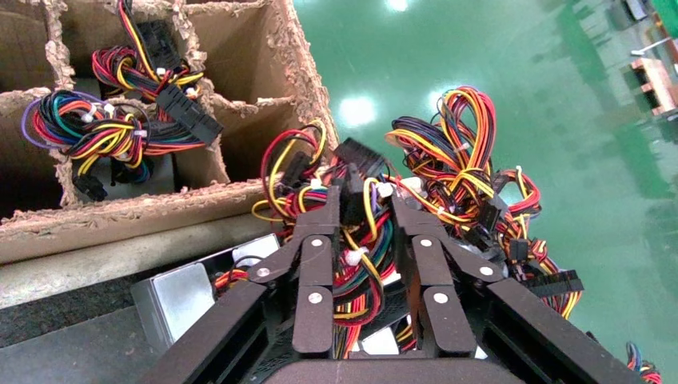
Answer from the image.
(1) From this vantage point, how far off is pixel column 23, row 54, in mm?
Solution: Somewhere near 279 mm.
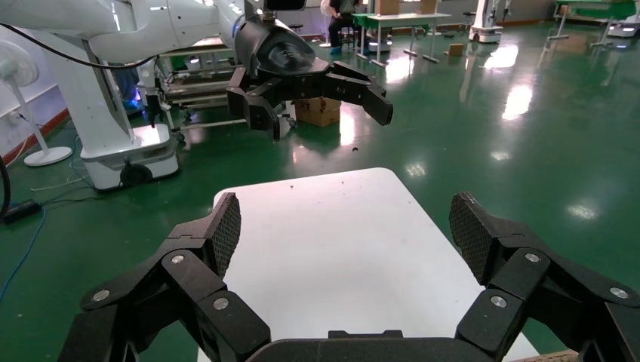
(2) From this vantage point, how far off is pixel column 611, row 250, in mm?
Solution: Somewhere near 1576 mm.
